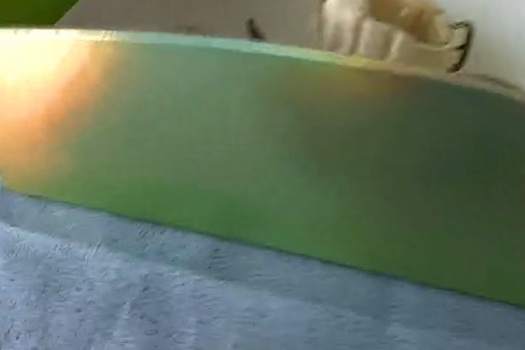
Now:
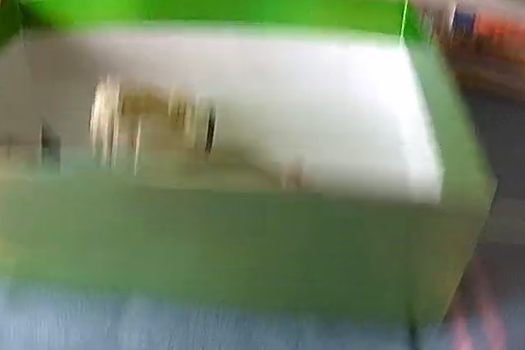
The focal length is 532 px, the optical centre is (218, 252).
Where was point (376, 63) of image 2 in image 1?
out of view
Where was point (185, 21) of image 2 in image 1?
out of view
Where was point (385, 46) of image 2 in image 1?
out of view
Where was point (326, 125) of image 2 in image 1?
out of view
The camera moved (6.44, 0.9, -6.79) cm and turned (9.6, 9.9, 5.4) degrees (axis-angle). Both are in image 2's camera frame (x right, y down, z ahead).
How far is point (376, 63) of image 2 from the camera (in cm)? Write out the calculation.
In image 1: out of view, so can't triangulate
Estimated depth ~ 32.4 cm
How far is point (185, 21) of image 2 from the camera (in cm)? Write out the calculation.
In image 1: out of view, so can't triangulate
Estimated depth ~ 32.8 cm
